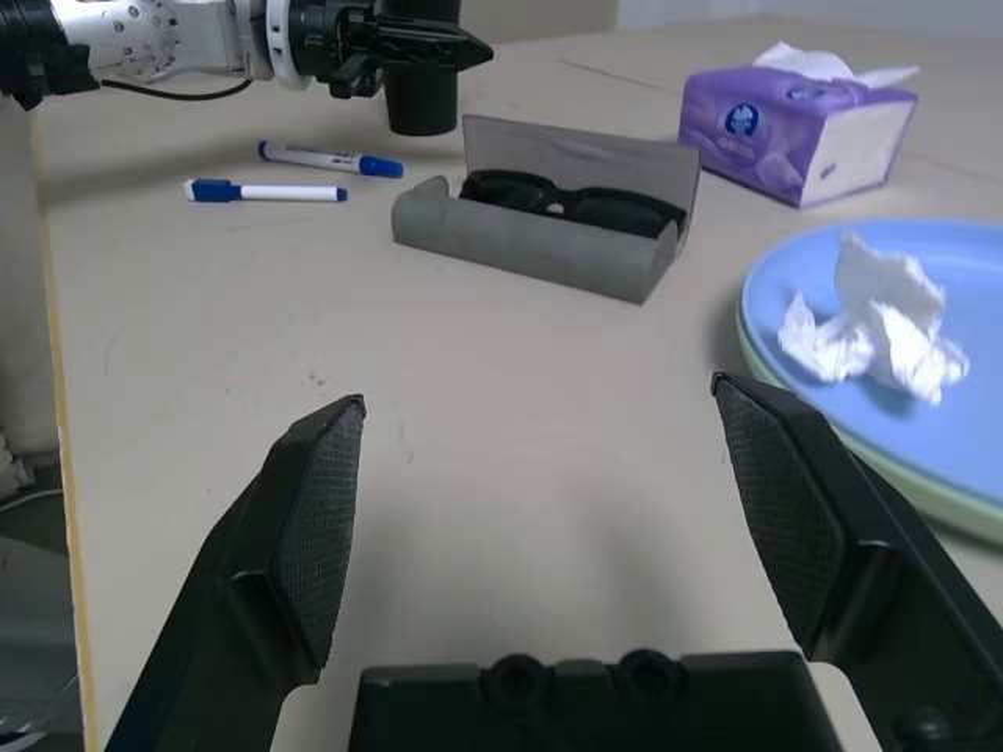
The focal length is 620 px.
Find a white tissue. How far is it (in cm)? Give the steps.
Position in the image: (823, 66)
Endpoints: (762, 54), (904, 79)
Apparent size = √((904 - 762)² + (79 - 54)²) = 144 px
Physical size ≈ 10.3 cm
Distance from the camera = focal length · physical size / apparent size = 620 · 10.3 / 144 = 44.3 cm
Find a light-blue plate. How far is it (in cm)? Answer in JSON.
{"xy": [945, 447], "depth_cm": 22.5}
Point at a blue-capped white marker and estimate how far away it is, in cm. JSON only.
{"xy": [273, 149], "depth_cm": 47.2}
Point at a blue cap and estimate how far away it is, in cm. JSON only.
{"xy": [370, 165], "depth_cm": 44.4}
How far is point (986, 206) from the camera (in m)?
0.422
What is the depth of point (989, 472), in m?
0.214
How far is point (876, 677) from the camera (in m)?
0.079
